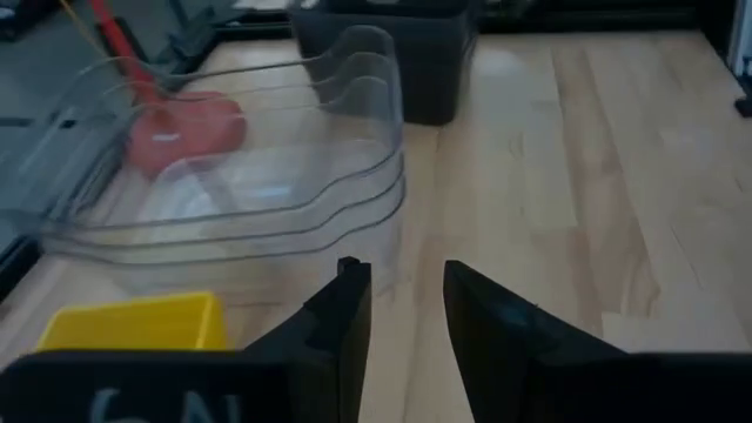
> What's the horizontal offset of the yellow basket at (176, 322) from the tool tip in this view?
Best guess: 149 millimetres left.
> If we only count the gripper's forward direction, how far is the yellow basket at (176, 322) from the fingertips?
The yellow basket at (176, 322): 122 millimetres.
